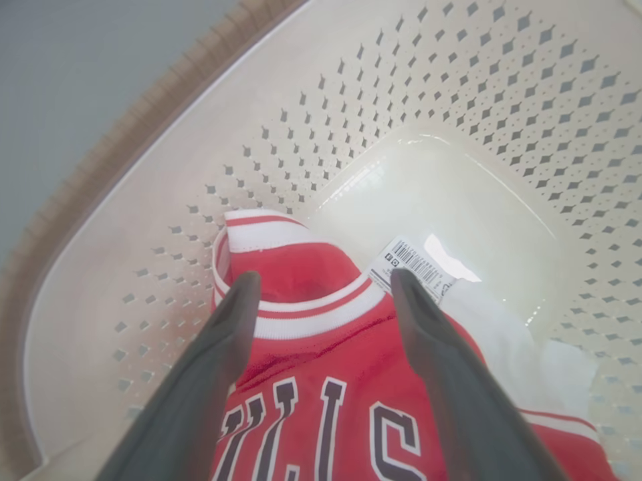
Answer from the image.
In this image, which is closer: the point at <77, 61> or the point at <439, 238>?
the point at <439, 238>
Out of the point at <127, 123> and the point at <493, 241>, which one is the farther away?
the point at <493, 241>
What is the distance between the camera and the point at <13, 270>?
roughly 13 cm
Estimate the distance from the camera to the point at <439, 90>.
roughly 20 cm
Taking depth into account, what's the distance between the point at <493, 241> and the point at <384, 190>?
roughly 9 cm
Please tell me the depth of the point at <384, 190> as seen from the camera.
roughly 26 cm
